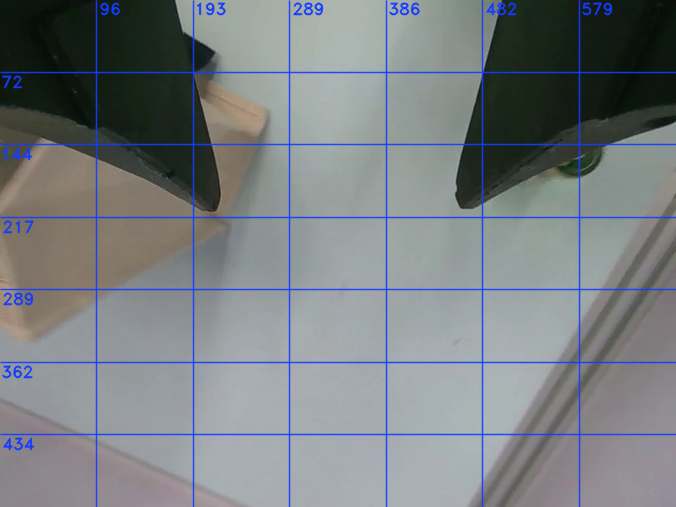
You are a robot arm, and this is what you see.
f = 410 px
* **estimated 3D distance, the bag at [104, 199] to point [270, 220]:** 191 millimeters
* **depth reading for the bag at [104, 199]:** 284 millimeters
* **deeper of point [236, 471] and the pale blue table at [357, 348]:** point [236, 471]
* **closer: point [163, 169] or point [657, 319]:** point [163, 169]
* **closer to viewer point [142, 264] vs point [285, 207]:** point [142, 264]
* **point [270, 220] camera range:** 453 millimeters
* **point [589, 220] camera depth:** 385 millimeters
